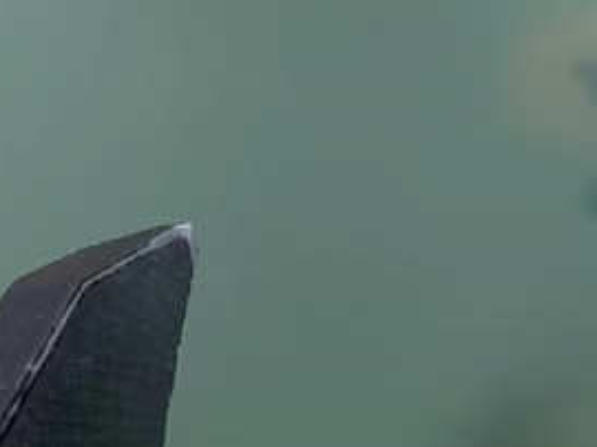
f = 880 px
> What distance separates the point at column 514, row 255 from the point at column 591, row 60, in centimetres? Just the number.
5.6
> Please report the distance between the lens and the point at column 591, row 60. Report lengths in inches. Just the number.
7.2
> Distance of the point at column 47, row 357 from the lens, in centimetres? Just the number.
7.0
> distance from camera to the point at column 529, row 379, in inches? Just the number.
5.5
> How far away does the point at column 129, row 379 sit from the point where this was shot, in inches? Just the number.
3.3
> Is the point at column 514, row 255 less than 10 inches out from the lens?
yes
